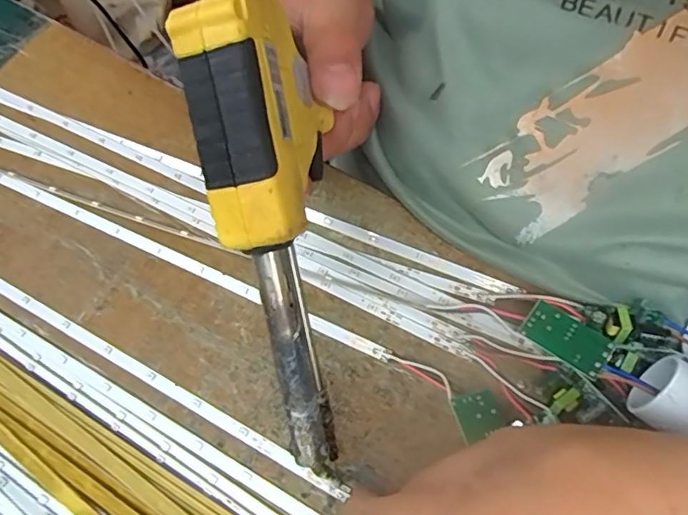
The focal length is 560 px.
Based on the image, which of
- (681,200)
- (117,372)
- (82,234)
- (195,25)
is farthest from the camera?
(82,234)

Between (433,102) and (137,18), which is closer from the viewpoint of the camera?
(433,102)

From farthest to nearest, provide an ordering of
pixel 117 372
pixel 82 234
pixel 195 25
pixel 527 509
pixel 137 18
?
pixel 137 18 → pixel 82 234 → pixel 117 372 → pixel 195 25 → pixel 527 509

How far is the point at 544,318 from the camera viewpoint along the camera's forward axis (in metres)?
0.244

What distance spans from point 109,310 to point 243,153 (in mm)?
132

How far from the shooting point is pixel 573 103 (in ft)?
0.773

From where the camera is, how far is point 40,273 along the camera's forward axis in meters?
0.277

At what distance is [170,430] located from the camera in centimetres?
24.3

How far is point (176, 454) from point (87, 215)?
5.19 inches

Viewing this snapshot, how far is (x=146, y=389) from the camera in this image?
0.251 metres

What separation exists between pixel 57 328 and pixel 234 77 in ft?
0.529

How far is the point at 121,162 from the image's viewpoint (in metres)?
0.297

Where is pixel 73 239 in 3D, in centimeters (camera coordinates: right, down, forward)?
(-13.8, -0.9, 28.4)

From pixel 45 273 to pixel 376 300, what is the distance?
166 mm

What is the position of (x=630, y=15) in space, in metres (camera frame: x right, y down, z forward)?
(0.108, -0.091, 0.214)

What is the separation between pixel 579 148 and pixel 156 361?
209mm

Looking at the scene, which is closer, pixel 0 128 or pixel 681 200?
pixel 681 200

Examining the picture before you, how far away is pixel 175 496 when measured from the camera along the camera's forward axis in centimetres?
22.6

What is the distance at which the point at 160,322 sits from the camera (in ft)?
0.877

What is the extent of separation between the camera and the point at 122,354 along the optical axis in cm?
25.8

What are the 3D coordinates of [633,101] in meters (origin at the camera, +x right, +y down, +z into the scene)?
(0.114, -0.061, 0.224)

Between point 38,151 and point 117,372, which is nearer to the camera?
point 117,372

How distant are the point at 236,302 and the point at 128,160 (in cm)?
10.0
